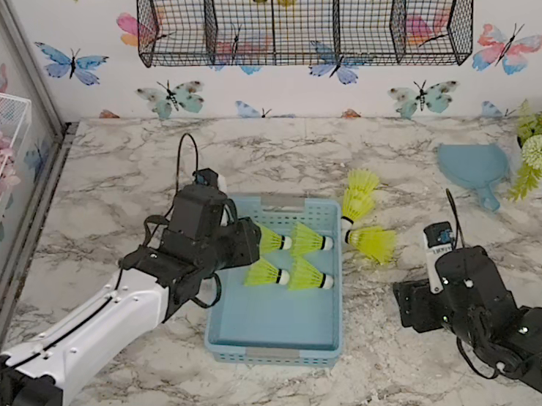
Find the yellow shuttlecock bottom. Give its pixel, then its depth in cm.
(304, 241), 100.5 cm
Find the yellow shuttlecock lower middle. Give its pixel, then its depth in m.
(302, 275), 0.958 m
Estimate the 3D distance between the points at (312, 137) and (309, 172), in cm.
10.1
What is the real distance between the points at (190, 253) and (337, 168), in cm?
55.1
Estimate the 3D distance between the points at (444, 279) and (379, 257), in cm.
34.3
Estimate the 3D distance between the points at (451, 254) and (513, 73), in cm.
64.3
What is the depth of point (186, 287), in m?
0.638
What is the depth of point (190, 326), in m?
0.938
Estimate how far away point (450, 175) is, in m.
1.128
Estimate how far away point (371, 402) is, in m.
0.858
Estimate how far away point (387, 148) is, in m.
1.201
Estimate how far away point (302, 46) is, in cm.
112.2
